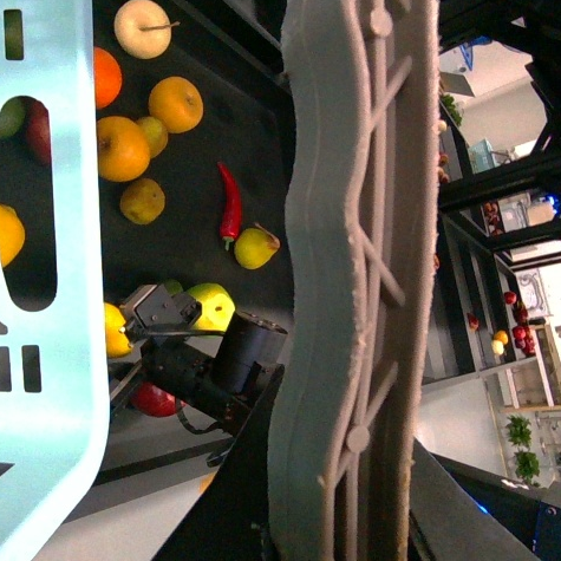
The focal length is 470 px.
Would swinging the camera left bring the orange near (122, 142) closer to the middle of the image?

Yes.

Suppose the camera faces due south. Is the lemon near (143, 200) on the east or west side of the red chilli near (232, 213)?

East.

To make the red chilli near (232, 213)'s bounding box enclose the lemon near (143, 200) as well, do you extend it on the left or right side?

Left.

